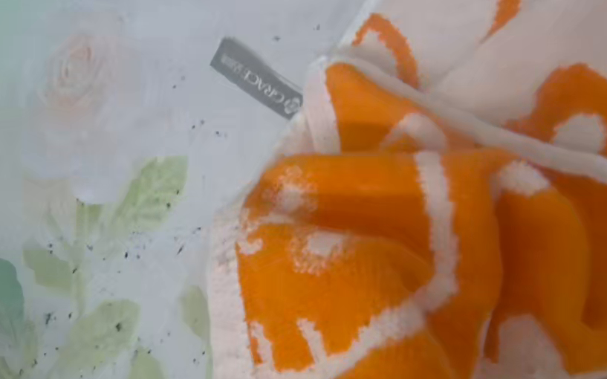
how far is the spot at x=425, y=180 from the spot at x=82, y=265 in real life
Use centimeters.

19.2 centimeters

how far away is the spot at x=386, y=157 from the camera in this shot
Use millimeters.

148 millimeters

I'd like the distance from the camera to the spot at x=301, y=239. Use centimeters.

12.8 centimeters

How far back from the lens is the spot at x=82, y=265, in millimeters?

254 millimeters

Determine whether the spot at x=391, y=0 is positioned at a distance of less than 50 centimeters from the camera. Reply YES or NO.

YES

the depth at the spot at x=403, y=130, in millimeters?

175 millimeters

